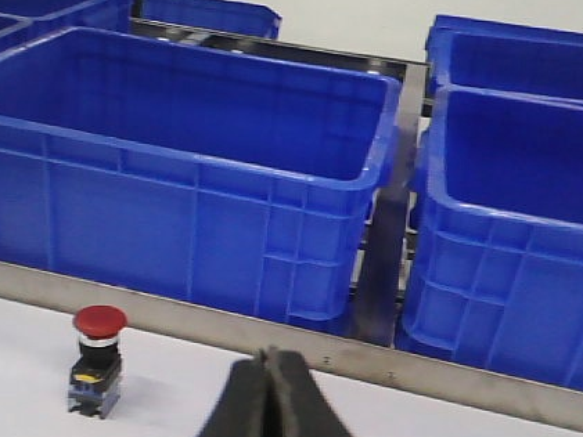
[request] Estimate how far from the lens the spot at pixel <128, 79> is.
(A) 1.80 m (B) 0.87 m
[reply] (B)
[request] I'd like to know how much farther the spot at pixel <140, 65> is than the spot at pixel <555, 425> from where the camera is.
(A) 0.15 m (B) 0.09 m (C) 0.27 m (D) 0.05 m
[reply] (C)
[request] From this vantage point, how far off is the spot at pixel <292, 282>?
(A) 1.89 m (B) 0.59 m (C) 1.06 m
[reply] (B)
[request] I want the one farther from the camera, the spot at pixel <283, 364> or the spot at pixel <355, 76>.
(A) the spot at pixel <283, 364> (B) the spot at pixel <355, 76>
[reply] (B)
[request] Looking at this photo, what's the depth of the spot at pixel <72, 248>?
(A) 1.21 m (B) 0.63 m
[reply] (B)
